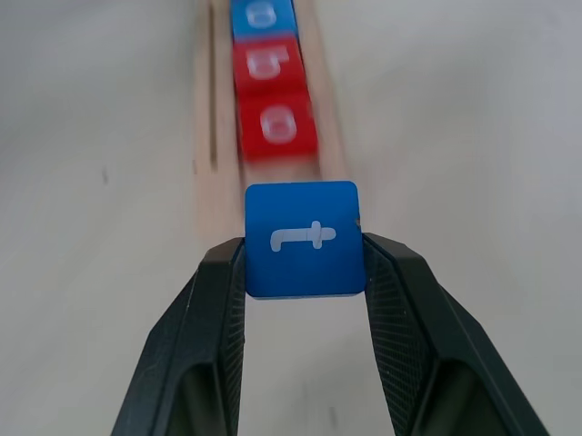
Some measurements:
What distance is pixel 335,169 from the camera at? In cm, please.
16.0

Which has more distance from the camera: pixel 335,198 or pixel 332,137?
pixel 332,137

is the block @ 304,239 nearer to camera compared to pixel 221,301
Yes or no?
no

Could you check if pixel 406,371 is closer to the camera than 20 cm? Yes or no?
yes

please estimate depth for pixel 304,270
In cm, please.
9.3

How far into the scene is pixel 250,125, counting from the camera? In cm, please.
15.7

